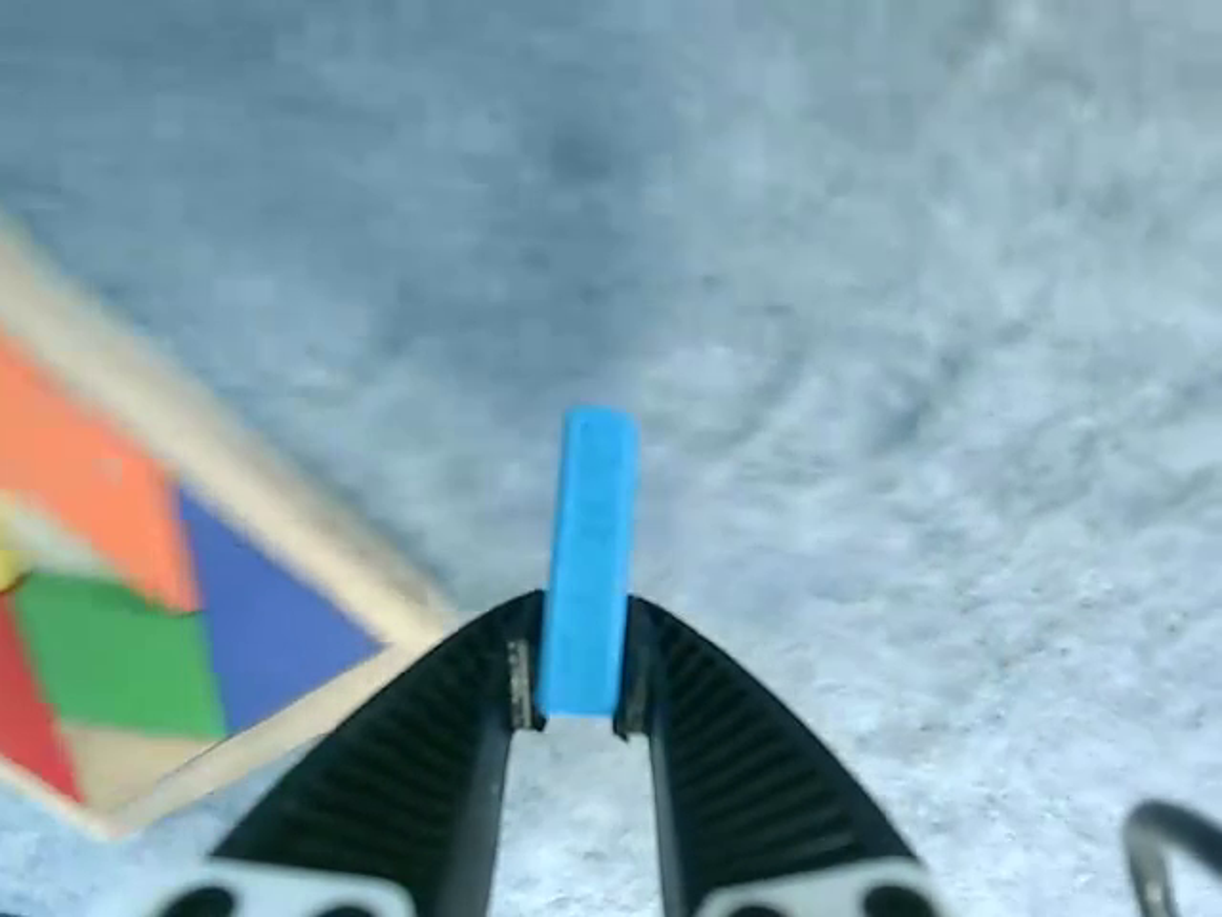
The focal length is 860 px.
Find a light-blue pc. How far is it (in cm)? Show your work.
Location: (590, 490)
Edge pixels: (575, 714), (606, 408)
Apparent size = sqrt((606 - 575)**2 + (714 - 408)**2) = 308 px
Actual size ~ 3.8 cm
Distance from the camera = focal length * actual size / apparent size = 860 * 3.8 / 308 = 10.6 cm
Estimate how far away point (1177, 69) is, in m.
0.104
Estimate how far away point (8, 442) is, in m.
0.140
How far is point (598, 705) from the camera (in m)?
0.107
